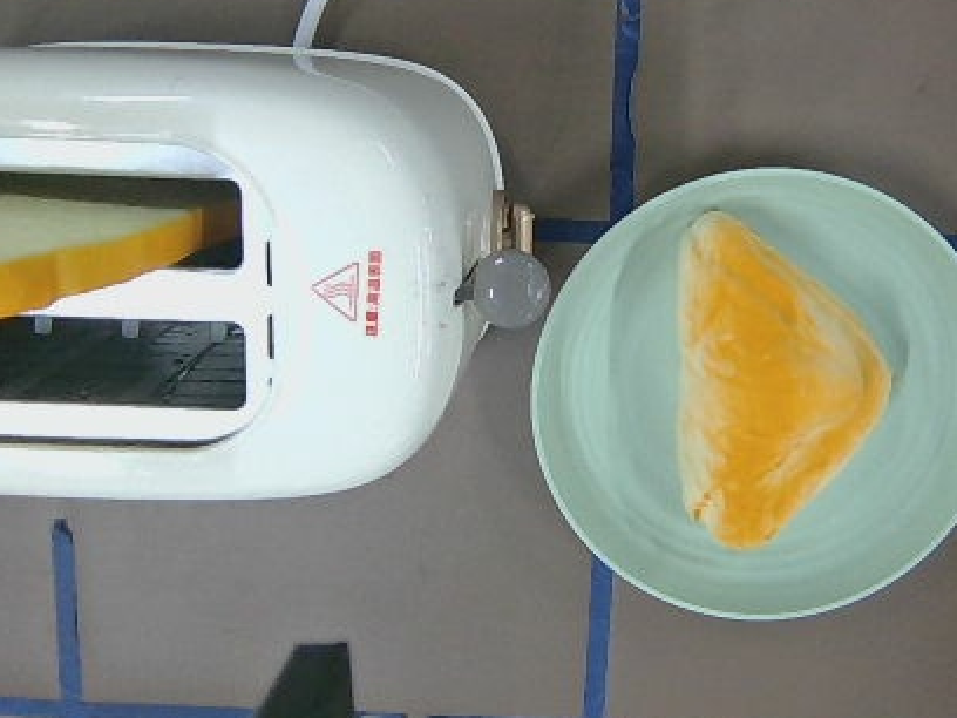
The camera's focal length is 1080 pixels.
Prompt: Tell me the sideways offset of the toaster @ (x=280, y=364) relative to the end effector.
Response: left 0.104 metres

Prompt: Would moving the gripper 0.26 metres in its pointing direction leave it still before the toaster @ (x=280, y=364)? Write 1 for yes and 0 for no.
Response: 0

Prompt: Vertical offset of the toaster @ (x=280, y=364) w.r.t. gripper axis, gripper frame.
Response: up 0.015 metres

